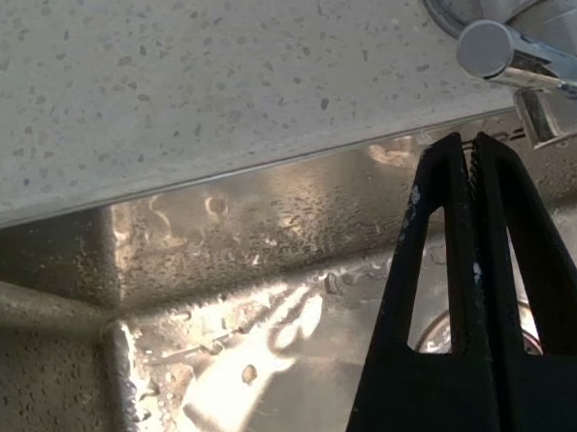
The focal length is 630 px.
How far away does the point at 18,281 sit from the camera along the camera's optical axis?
1.133 ft

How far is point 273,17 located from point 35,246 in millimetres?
143

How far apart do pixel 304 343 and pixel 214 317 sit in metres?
0.07

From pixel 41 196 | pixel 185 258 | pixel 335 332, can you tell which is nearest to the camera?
pixel 41 196

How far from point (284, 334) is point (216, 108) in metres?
0.24

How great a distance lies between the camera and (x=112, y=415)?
1.505 ft

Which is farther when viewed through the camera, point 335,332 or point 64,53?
point 335,332

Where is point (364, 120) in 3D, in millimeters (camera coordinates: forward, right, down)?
(252, 30, -38)

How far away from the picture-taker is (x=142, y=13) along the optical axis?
0.27 metres

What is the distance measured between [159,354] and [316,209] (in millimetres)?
200

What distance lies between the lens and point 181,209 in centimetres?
28.9

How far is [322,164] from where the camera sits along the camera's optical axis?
0.27 metres

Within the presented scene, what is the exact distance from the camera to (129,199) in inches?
10.42

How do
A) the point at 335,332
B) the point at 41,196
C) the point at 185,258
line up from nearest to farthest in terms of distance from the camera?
1. the point at 41,196
2. the point at 185,258
3. the point at 335,332

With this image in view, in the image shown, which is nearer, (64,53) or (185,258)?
(64,53)

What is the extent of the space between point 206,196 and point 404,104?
0.304 feet

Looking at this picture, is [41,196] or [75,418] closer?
[41,196]

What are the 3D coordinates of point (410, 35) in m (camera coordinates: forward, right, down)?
(0.260, 0.051, -0.076)

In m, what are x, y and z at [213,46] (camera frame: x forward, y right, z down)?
(0.267, -0.030, -0.070)

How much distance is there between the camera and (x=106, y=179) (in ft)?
0.85

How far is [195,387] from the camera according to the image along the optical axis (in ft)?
1.51

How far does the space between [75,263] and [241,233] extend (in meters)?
0.08

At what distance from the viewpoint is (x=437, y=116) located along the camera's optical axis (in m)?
0.25
